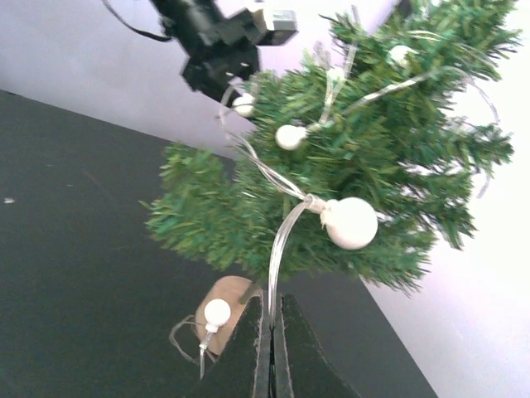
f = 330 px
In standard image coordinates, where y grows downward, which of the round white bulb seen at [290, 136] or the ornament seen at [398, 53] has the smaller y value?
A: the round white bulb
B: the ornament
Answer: B
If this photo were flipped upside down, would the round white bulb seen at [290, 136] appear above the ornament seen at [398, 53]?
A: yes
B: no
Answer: A
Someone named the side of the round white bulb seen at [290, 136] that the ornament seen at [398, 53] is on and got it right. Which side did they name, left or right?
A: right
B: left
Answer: A
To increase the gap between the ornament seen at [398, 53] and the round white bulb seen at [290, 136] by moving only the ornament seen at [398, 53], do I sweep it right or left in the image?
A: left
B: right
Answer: B
